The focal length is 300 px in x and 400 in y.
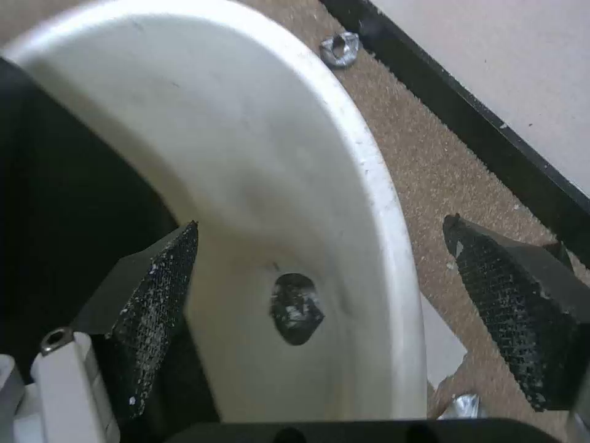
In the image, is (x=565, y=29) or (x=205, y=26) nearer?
(x=205, y=26)

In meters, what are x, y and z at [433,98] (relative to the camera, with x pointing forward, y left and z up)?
(0.401, -0.187, 0.126)

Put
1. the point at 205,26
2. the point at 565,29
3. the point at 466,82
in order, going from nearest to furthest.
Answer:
the point at 205,26
the point at 565,29
the point at 466,82

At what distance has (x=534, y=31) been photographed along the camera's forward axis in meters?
0.263

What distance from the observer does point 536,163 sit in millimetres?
326

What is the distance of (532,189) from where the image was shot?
1.130 feet

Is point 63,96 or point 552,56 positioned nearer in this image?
point 63,96

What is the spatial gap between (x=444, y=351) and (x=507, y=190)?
0.175 m

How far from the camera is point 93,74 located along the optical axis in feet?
0.546

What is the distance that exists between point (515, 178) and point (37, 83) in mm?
451

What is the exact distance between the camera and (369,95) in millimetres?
440

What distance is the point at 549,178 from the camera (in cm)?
32.2

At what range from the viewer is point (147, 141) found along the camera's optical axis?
0.195 m

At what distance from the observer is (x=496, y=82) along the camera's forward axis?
320 mm

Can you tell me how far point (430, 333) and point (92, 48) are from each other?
1.185 ft

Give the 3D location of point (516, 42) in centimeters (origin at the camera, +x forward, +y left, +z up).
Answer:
(28.1, -21.1, 12.9)

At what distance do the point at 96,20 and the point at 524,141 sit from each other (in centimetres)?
39.9

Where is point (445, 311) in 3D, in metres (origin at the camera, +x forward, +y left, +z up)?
(0.347, -0.176, -0.079)

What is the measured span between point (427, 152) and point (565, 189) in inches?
5.83

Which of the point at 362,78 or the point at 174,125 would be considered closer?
the point at 174,125

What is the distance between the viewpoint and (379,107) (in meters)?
0.432

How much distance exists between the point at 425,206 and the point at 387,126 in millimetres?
102

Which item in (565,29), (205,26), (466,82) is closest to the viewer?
(205,26)
